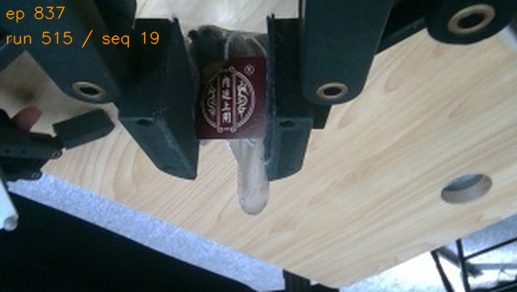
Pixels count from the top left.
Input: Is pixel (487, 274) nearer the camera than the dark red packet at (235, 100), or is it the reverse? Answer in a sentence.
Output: The closer one is the dark red packet at (235, 100).
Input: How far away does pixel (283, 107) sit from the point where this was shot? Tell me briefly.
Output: Maybe 3.0 inches.
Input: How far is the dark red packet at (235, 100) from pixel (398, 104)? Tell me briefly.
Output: approx 9.3 inches
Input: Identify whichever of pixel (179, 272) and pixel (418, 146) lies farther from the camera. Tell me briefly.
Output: Pixel (179, 272), I'd say.
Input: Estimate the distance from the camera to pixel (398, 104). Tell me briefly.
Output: 11.7 inches from the camera.
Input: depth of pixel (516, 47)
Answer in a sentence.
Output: The camera is 10.3 inches from pixel (516, 47).
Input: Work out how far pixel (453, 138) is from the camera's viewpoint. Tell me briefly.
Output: Approximately 12.7 inches.
